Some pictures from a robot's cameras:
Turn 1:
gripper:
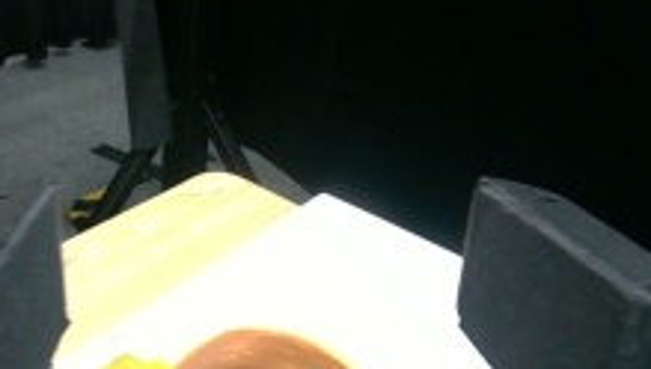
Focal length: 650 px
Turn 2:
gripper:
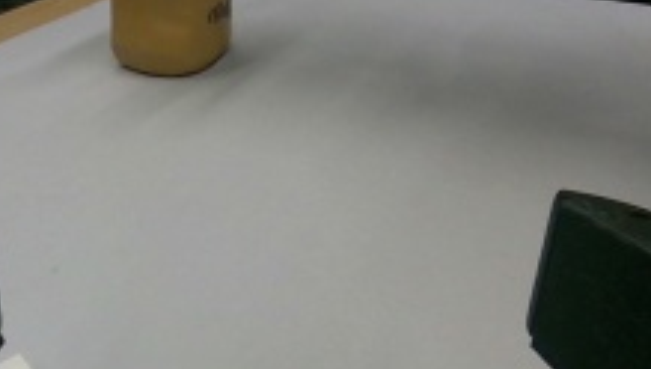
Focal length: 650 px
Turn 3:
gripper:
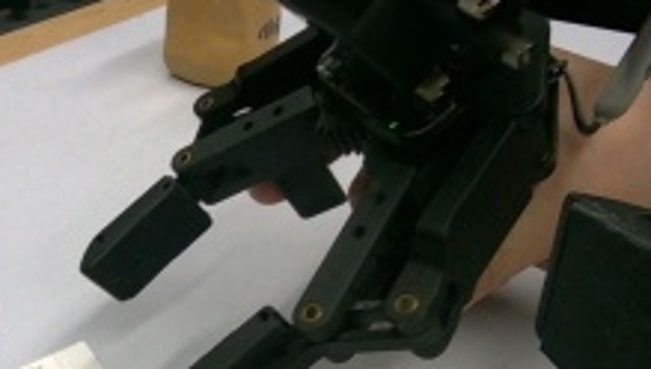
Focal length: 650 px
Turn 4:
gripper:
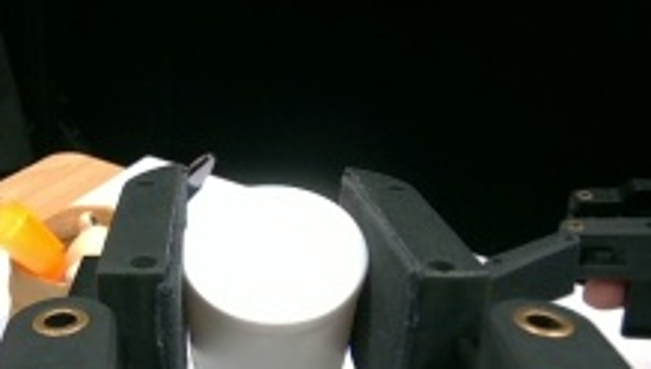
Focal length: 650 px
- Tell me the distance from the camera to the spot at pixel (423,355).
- 7.9 centimeters.
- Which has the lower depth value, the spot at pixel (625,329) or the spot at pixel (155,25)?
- The spot at pixel (625,329) is nearer.
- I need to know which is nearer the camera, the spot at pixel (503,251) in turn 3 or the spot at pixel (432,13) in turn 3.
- That's the spot at pixel (432,13) in turn 3.
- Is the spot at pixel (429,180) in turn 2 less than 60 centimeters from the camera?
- yes
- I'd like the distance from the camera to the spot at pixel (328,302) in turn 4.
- Somewhere near 8.8 centimeters.
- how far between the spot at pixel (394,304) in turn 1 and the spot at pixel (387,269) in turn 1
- Close to 3.4 centimeters.
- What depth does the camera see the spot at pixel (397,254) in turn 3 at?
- I'd say 16.5 centimeters.
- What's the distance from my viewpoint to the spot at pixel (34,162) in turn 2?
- Close to 31.1 centimeters.
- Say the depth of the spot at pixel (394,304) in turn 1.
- It's roughly 36.9 centimeters from the lens.
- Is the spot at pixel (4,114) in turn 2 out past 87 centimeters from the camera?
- no
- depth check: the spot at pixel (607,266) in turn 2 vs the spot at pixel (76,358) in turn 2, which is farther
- My answer is the spot at pixel (76,358) in turn 2.
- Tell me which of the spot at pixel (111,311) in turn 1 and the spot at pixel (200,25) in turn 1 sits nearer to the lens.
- The closer one is the spot at pixel (111,311) in turn 1.
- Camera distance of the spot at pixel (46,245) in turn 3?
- Roughly 27.0 centimeters from the viewpoint.
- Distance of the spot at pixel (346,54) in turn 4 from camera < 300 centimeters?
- yes
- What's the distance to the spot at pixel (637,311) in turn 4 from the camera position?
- About 24.2 centimeters.
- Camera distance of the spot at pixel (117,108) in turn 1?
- I'd say 206.4 centimeters.
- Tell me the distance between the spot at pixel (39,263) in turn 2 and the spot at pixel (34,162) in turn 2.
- I get 8.4 centimeters.
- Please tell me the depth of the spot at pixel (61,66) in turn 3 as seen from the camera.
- 43.4 centimeters or so.
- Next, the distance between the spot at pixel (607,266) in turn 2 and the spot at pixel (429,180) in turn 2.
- It's about 22.7 centimeters.
